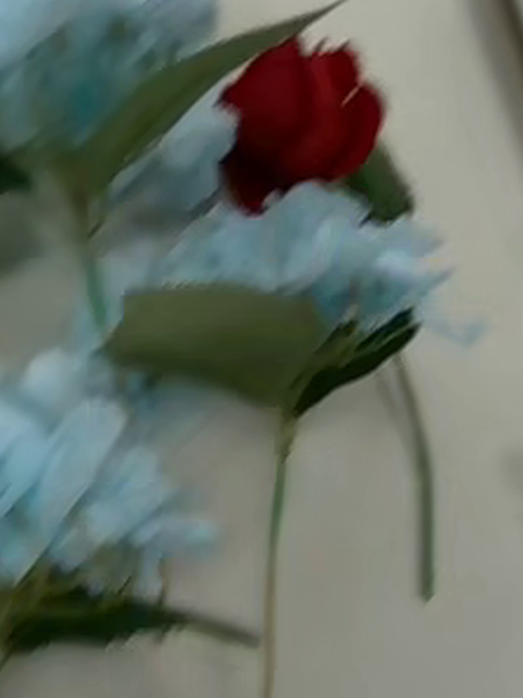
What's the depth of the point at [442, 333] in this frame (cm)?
55.4 centimeters
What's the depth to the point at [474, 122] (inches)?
24.1 inches
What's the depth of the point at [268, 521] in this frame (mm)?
449 millimeters
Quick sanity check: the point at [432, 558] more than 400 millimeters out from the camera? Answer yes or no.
Yes
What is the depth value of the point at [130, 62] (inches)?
13.4 inches
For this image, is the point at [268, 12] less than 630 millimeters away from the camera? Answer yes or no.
Yes
